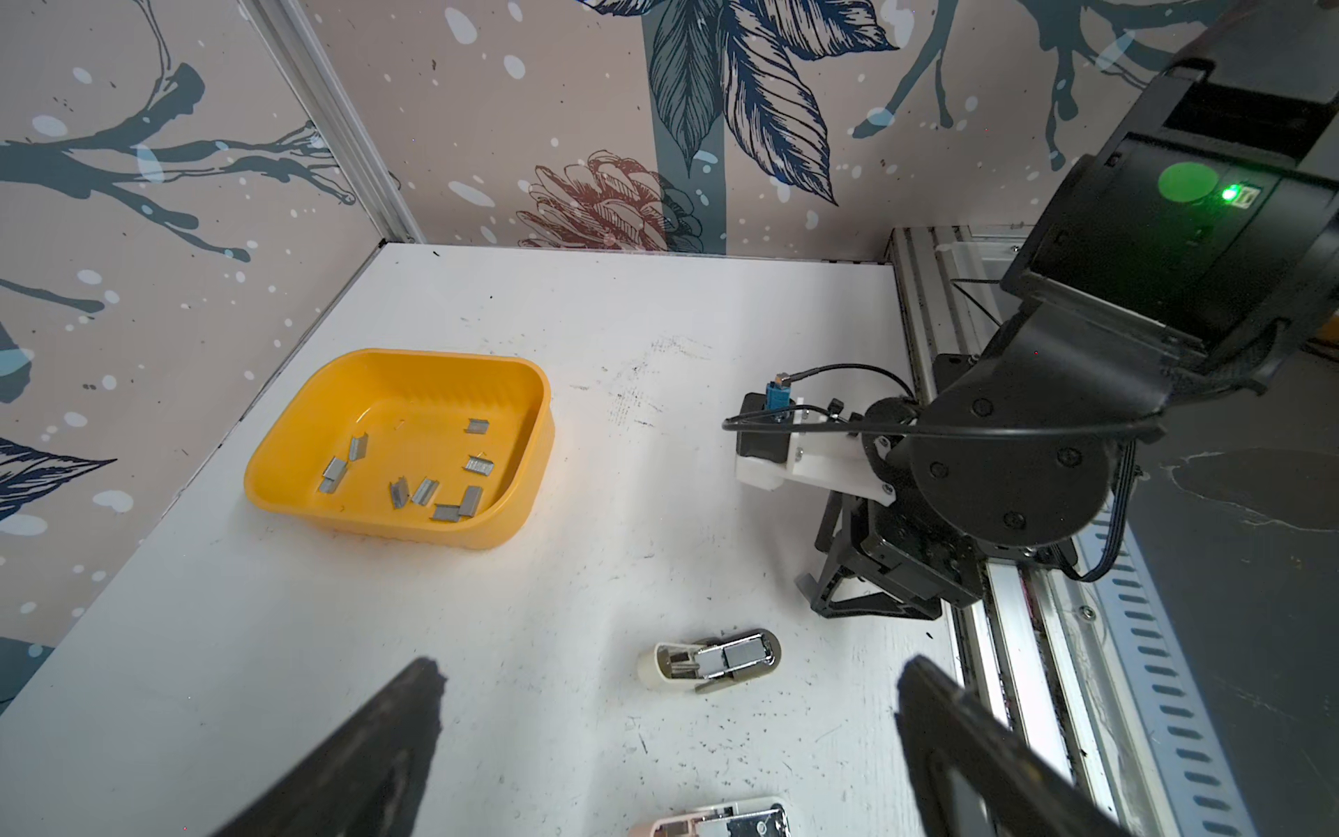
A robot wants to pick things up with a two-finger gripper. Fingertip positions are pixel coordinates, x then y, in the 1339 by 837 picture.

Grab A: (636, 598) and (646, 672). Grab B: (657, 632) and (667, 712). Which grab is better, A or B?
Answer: B

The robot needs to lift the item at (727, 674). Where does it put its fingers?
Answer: [[674, 633], [685, 704]]

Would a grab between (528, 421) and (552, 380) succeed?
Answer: No

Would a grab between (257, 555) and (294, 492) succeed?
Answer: No

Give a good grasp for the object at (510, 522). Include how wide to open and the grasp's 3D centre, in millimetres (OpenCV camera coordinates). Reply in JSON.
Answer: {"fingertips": [[372, 570], [404, 505]], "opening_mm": 52, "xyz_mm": [-224, 97, 381]}

